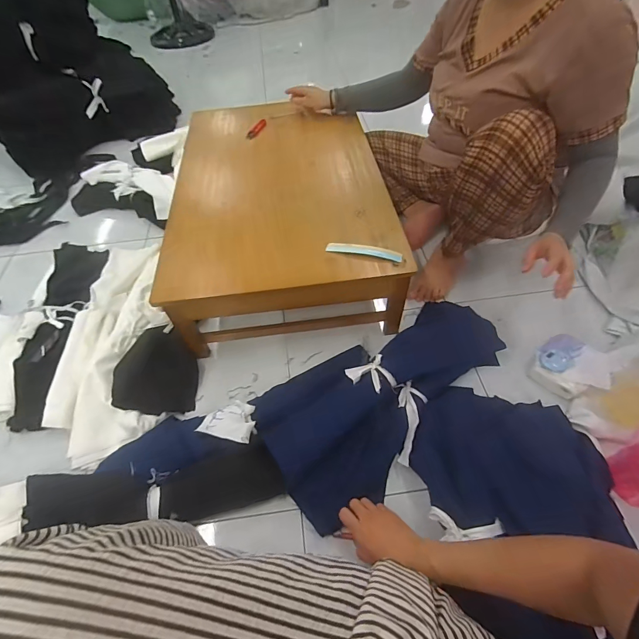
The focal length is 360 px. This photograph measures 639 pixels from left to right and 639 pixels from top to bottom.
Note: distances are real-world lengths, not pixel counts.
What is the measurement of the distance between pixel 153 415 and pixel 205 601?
0.486 m

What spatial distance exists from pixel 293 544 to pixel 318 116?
105.9 cm

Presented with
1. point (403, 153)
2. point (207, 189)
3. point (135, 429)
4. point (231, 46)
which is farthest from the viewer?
point (231, 46)

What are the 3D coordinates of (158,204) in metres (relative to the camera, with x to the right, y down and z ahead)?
(-0.500, -0.358, 1.111)

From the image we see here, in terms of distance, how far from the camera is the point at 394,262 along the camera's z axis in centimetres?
67.5

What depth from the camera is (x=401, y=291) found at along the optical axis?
69.8 cm

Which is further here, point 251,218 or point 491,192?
point 251,218

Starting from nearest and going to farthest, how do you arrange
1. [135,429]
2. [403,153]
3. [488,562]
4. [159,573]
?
[159,573] → [488,562] → [135,429] → [403,153]

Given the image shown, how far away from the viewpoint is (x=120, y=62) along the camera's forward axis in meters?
1.459

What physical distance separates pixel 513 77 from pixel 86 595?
36.52 inches

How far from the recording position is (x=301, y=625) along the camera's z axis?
33.0 cm

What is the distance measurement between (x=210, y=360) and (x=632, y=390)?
0.799 m

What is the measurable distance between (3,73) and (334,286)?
5.905 feet

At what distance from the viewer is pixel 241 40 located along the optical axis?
6.676ft

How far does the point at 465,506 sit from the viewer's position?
0.561 m

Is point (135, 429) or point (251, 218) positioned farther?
point (251, 218)

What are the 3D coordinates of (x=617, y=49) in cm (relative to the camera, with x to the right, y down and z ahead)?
(48.5, -44.0, 58.3)

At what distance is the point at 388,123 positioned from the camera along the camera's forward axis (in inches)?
50.74

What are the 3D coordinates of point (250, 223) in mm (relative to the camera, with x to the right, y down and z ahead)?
(-145, -203, 752)

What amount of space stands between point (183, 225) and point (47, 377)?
42.4 centimetres

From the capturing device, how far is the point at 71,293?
35.59 inches

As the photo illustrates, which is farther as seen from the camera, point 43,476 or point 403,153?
point 403,153

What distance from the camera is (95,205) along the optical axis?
118.4cm
